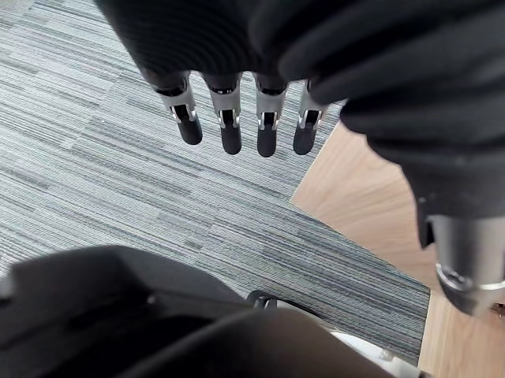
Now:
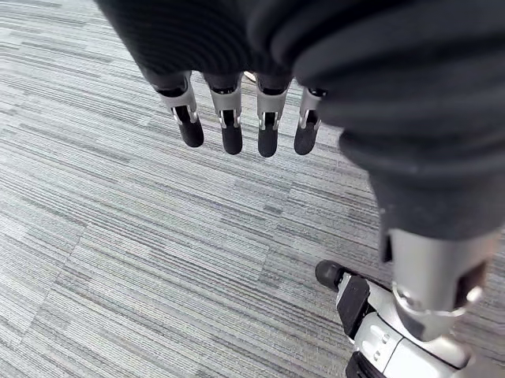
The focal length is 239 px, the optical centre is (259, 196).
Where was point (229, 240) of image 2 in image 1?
hidden
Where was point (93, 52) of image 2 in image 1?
[17, 59]
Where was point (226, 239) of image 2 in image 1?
hidden
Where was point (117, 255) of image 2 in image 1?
hidden
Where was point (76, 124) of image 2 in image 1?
out of view
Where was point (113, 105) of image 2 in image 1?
[34, 123]
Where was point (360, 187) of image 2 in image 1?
[276, 224]
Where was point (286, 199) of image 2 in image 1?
[207, 234]
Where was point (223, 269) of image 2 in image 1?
hidden
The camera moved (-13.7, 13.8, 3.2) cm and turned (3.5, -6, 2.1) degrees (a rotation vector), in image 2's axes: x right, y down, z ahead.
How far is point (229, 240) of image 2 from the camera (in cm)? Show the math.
Same point in image 1: hidden, so can't triangulate
Depth by eye ~ 58.6 cm
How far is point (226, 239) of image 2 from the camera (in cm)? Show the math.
Same point in image 1: hidden, so can't triangulate
Depth by eye ~ 58.8 cm
